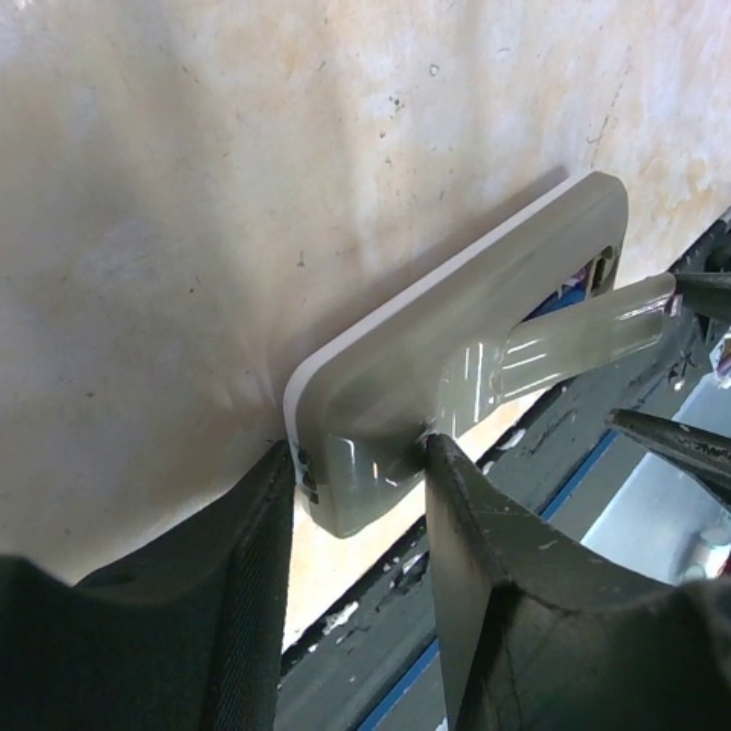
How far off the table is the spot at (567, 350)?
3 centimeters
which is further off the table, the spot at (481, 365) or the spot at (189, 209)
the spot at (481, 365)
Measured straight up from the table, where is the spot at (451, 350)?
2 centimeters
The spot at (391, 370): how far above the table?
2 centimeters
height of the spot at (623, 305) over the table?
4 centimeters
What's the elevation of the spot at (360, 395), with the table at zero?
2 centimeters
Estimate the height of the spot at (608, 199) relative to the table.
2 centimeters
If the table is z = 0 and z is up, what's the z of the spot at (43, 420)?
0 centimeters
